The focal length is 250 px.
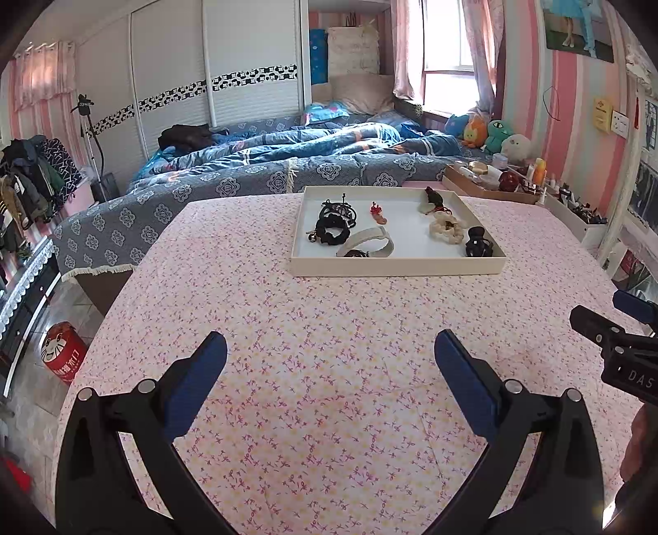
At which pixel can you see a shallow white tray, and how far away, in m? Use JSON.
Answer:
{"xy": [395, 268], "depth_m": 0.337}

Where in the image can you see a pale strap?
(366, 247)

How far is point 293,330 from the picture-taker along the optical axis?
283mm

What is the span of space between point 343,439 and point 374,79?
282.9 cm

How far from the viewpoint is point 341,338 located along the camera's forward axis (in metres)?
0.274

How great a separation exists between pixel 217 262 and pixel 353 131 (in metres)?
1.290

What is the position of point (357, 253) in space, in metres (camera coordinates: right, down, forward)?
(0.043, -0.013, 0.371)

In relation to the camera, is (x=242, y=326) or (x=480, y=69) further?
(x=480, y=69)

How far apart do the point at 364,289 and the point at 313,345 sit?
106 mm

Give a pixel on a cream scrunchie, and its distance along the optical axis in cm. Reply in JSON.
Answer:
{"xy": [446, 226], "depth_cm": 43.3}

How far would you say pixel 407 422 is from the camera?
0.195 metres

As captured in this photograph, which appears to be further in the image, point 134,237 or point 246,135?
point 246,135

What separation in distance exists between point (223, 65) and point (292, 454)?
2934mm

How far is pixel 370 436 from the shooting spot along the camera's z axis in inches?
7.38

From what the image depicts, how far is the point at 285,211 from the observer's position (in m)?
0.499

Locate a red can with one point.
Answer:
(62,354)

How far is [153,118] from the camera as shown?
2.014 metres

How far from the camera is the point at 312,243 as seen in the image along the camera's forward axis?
41.0 centimetres

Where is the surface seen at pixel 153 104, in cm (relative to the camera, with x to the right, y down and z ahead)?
(-195.8, -176.2, 191.1)

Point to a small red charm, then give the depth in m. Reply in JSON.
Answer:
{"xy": [376, 211], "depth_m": 0.476}

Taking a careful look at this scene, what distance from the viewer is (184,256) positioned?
0.392 meters

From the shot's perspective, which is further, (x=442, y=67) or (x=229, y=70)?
(x=229, y=70)
